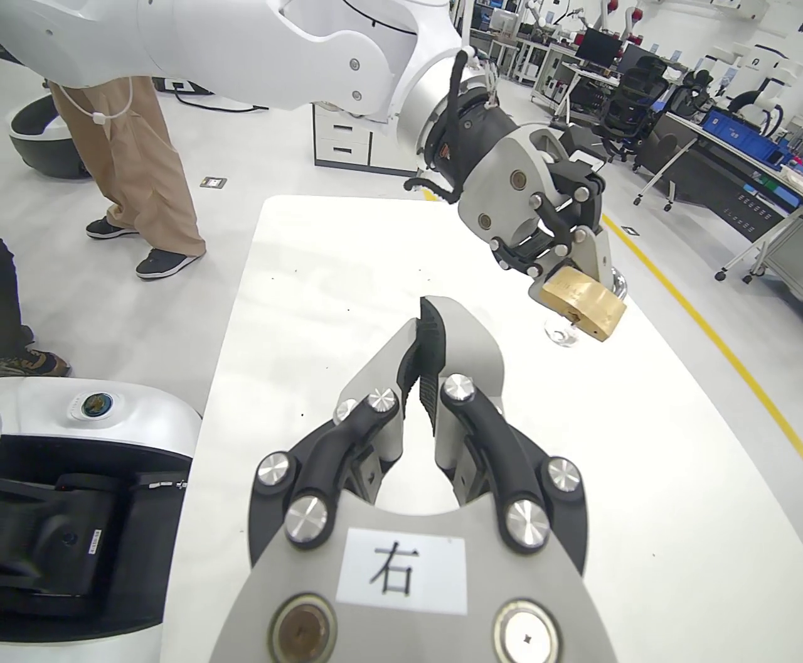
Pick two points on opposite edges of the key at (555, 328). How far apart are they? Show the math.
Actual span ~ 4.8 cm
Edges: (544, 322), (575, 341)
Span in the image = sqrt((575 - 544)**2 + (341 - 322)**2) = 36 px
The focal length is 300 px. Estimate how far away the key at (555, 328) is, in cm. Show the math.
Distance = focal length * actual span / span in the image = 300 * 4.8 / 36 = 40.0 cm
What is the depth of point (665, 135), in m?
3.099
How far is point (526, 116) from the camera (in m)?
4.007
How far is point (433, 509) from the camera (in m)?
0.248
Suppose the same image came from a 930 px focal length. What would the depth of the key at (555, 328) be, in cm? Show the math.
Distance = focal length * actual span / span in the image = 930 * 4.8 / 36 = 124.0 cm
